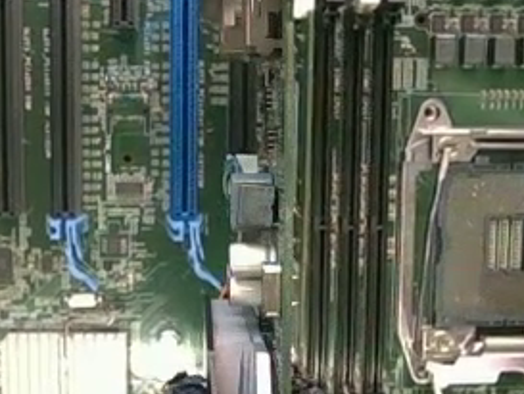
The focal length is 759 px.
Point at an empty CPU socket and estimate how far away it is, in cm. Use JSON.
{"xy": [510, 242], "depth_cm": 27.1}
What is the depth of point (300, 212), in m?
0.266
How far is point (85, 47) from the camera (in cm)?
26.3
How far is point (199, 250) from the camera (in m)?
0.265
